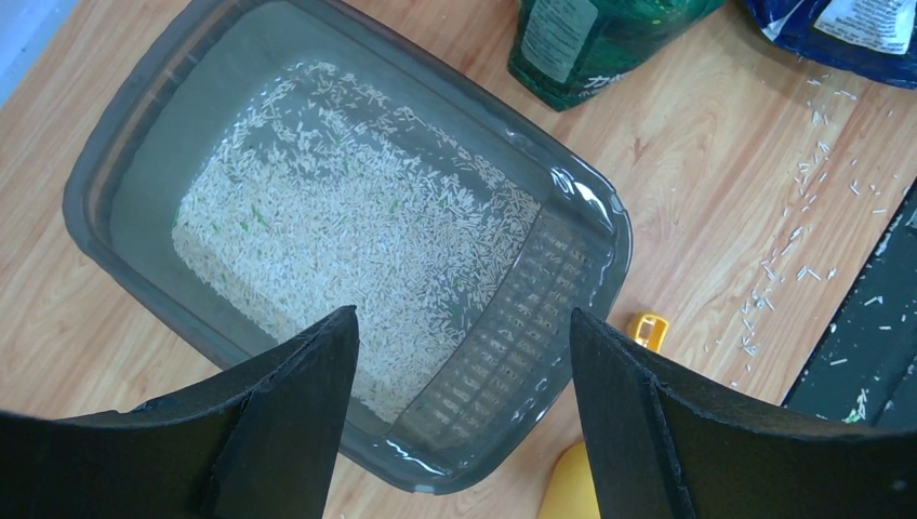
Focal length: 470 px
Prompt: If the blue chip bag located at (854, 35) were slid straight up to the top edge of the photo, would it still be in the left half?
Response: No

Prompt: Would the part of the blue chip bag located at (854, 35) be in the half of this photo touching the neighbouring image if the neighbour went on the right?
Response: Yes

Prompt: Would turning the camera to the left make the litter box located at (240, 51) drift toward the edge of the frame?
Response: No

